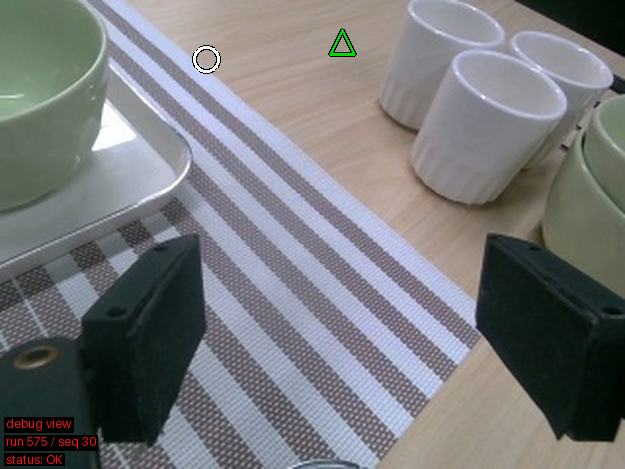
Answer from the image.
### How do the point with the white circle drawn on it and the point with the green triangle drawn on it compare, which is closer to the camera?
The point with the white circle drawn on it.

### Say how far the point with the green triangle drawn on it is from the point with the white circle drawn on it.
Roughly 4.9 inches.

